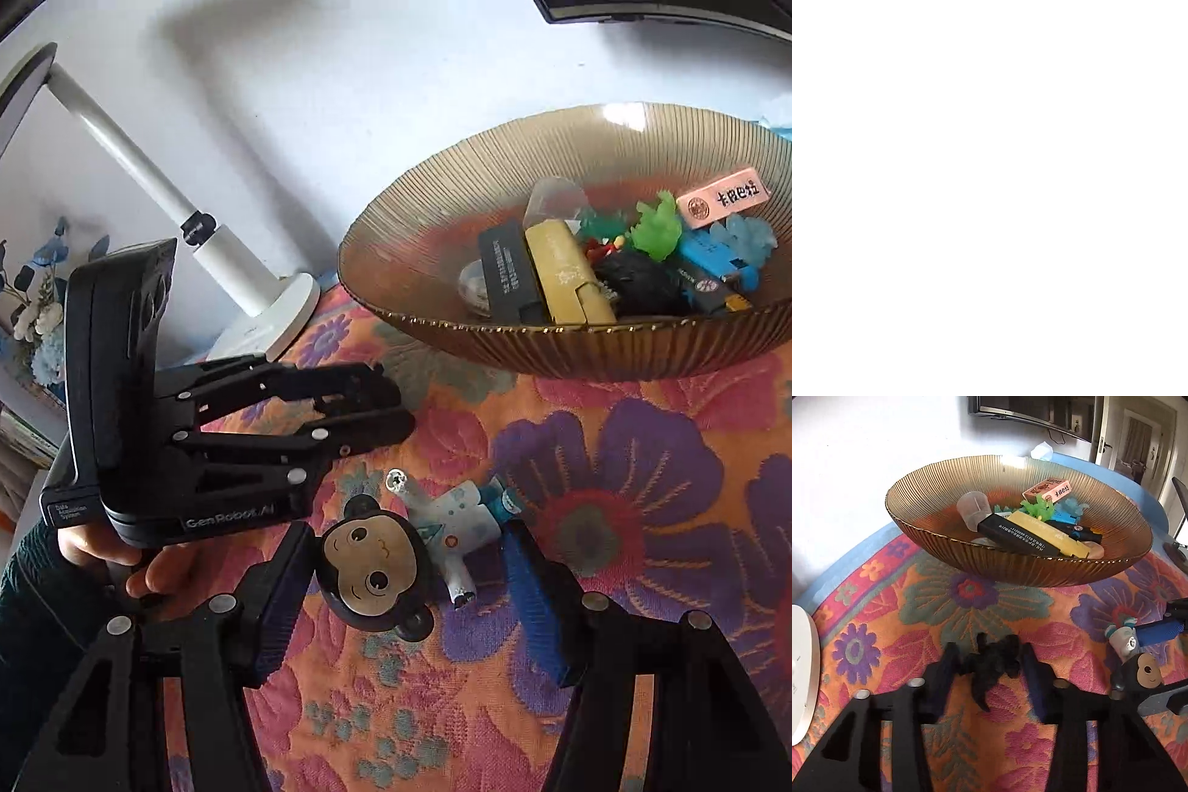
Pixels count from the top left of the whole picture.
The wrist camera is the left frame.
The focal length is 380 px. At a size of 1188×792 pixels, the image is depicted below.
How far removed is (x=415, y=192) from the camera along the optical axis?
235 millimetres

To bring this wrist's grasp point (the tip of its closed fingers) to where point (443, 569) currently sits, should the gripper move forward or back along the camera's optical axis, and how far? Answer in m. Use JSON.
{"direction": "back", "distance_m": 0.021}

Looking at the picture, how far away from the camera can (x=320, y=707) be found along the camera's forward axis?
10.7 cm

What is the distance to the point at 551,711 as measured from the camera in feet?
0.24

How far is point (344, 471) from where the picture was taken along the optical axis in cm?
18.6

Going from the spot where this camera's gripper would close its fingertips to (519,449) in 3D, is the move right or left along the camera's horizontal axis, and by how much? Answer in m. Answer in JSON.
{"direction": "right", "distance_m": 0.045}

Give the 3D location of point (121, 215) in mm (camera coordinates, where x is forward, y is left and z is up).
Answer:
(363, 369, 255)

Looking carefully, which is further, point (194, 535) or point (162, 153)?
point (162, 153)

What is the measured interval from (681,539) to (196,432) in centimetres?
18.6

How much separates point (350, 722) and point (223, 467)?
10.8 centimetres

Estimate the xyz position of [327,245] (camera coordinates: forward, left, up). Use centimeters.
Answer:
(40.5, 7.8, 17.5)

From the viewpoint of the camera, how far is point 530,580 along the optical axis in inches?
3.18

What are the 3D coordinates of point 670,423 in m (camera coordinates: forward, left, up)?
(0.112, -0.102, -0.008)

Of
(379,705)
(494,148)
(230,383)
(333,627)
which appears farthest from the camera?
(494,148)

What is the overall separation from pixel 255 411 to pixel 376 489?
148 millimetres

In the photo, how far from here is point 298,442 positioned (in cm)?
14.3

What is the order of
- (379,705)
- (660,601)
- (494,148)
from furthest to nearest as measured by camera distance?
(494,148), (379,705), (660,601)

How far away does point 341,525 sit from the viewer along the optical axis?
0.363 feet

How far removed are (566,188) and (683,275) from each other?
0.10m

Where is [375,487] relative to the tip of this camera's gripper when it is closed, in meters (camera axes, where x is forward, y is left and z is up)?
(0.044, 0.013, 0.007)

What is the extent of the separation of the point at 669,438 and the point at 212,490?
0.16m

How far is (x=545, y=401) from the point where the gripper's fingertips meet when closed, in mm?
79

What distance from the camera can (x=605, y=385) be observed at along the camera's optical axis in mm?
138

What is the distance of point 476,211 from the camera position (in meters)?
0.25

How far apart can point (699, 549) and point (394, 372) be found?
17.5 cm

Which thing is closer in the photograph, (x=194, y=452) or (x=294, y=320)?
(x=194, y=452)

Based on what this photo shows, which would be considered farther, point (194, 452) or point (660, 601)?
point (194, 452)
